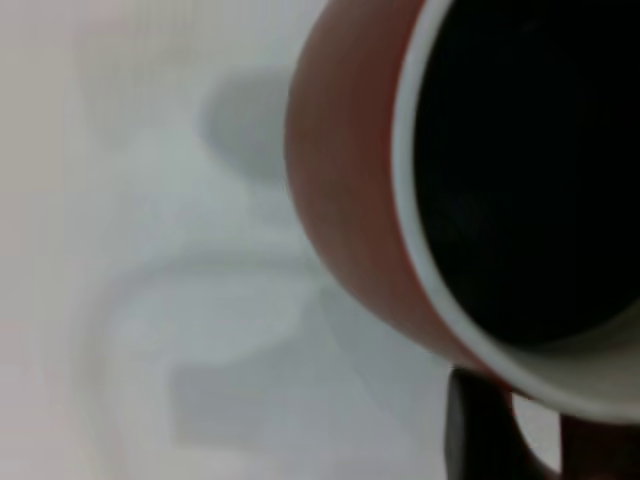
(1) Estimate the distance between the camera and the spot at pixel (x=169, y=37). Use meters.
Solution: 0.168 m
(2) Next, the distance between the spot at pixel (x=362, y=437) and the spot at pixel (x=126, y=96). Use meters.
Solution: 0.127 m
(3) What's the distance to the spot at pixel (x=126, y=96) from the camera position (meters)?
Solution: 0.169 m
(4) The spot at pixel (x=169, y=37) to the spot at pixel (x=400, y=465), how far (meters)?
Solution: 0.150 m
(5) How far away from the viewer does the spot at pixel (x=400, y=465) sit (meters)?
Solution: 0.202 m
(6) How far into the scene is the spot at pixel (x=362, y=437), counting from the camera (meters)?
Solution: 0.198 m
